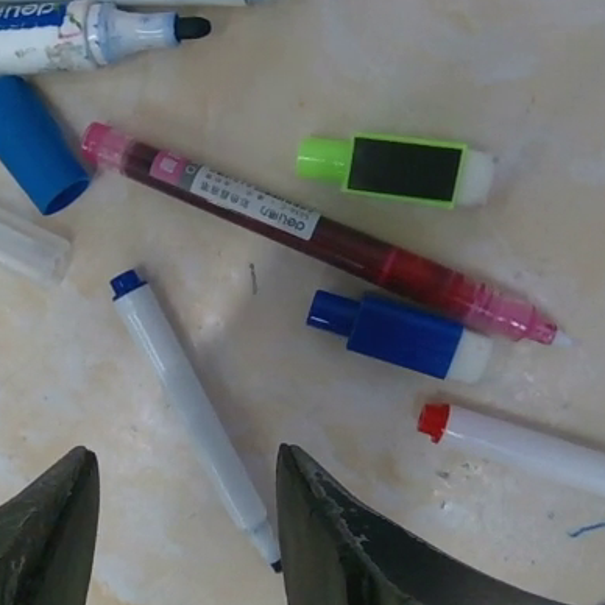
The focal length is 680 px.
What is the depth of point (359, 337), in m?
0.152
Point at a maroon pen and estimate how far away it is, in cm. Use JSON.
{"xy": [315, 231], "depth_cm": 15.1}
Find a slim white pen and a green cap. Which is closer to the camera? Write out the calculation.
Slim white pen: pixel (191, 403), depth ≈ 17.4 cm
Green cap: pixel (393, 169), depth ≈ 14.1 cm
Depths: 14.1 < 17.4
Closer: green cap
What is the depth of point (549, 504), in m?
0.161
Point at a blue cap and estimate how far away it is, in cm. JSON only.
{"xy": [27, 142], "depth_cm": 15.7}
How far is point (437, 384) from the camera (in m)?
0.160
